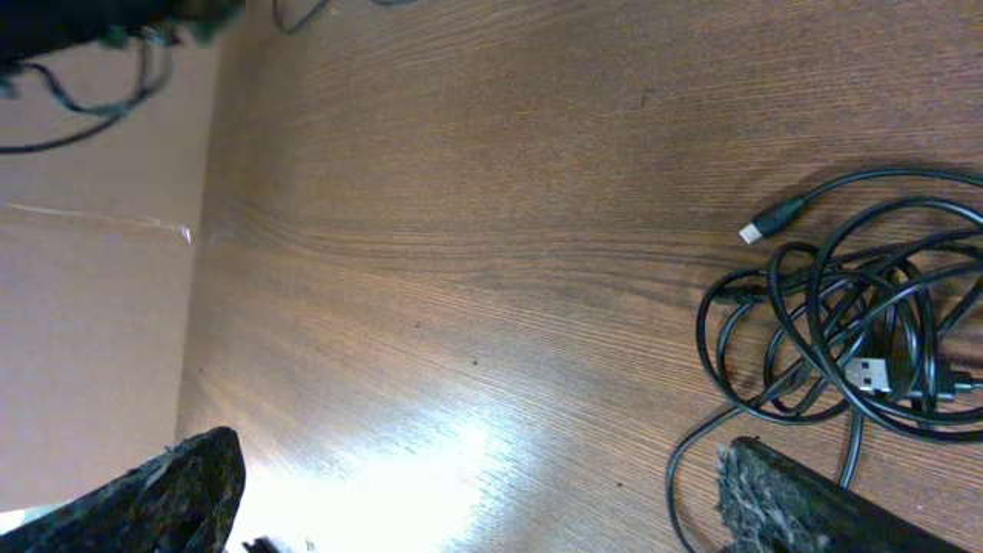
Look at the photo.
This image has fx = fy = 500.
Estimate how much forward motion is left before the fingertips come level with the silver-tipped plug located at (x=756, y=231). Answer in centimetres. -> approximately 13.6 centimetres
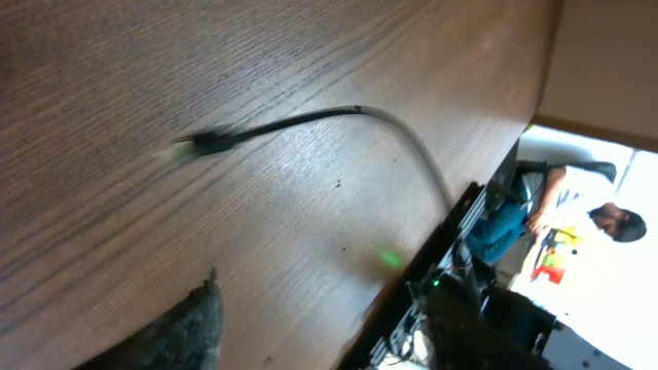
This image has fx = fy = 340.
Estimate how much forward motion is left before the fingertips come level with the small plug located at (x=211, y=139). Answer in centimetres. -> approximately 10.2 centimetres
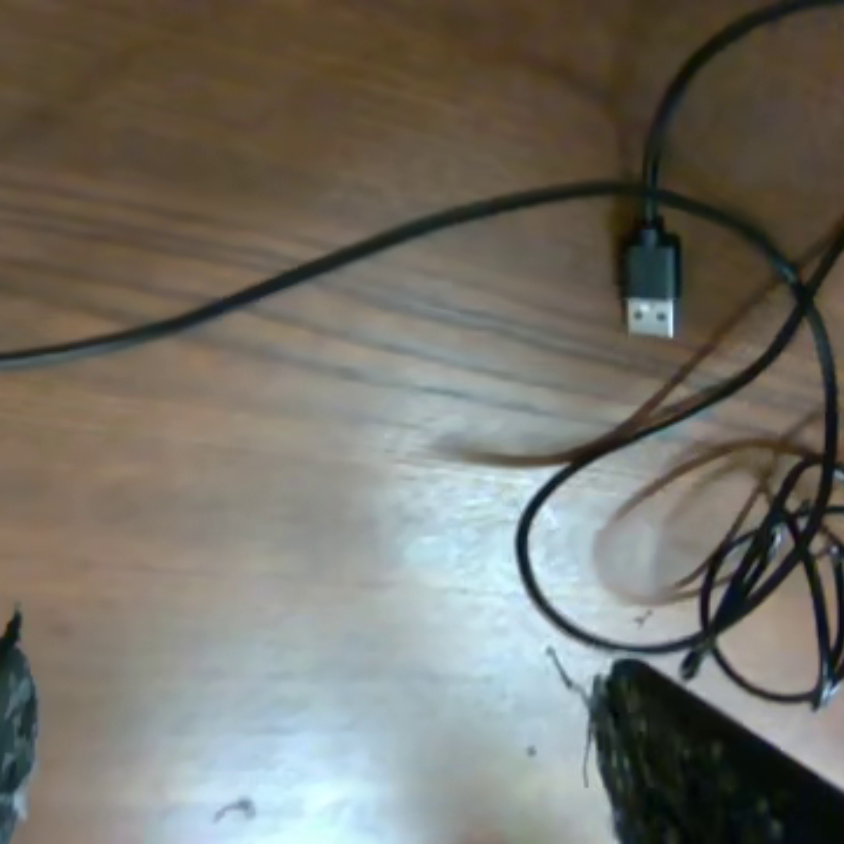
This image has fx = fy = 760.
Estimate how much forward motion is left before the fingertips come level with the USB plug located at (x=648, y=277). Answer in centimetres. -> approximately 12.9 centimetres
